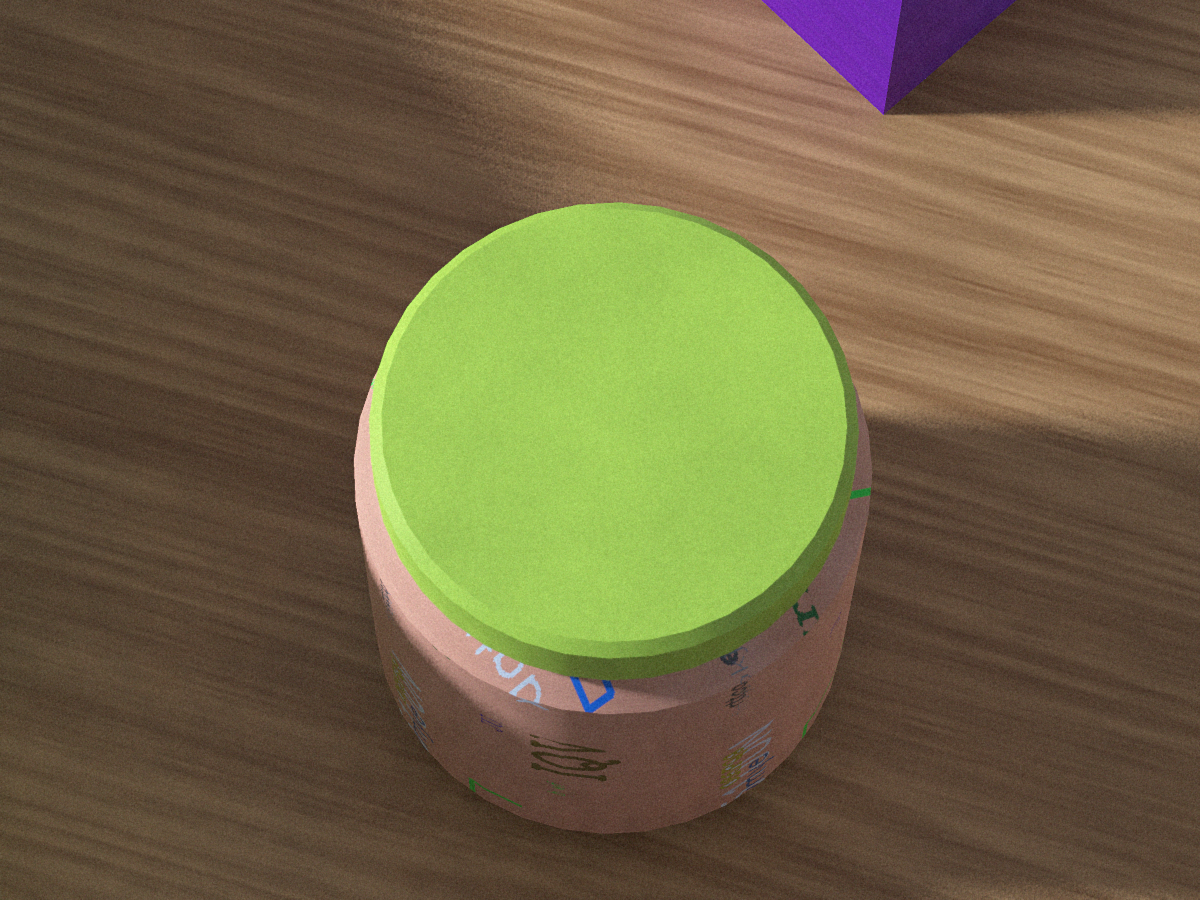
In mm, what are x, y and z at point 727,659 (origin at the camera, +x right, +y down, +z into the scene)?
(20, 33, 619)

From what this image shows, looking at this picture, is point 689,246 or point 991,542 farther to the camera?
point 991,542

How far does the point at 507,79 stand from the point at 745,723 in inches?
6.18

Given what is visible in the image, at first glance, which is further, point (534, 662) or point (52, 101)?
point (52, 101)

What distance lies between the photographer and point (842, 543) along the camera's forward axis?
2.058 feet

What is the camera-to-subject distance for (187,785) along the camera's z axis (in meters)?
0.694

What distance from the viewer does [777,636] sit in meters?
0.622

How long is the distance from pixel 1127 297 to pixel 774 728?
121 mm

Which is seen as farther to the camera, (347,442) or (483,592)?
(347,442)

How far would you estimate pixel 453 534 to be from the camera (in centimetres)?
60.9

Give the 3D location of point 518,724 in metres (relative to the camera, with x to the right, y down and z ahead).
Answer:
(-0.013, 0.044, 0.634)

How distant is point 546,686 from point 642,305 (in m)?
0.062

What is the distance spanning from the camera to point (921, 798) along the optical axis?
694mm

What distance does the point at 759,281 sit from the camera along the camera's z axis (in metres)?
0.625

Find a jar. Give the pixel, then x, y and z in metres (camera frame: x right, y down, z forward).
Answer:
(612, 515), at (0.002, 0.010, 0.610)

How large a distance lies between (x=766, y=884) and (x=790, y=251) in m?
0.121

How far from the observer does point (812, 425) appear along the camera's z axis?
0.616m

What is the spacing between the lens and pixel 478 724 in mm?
646
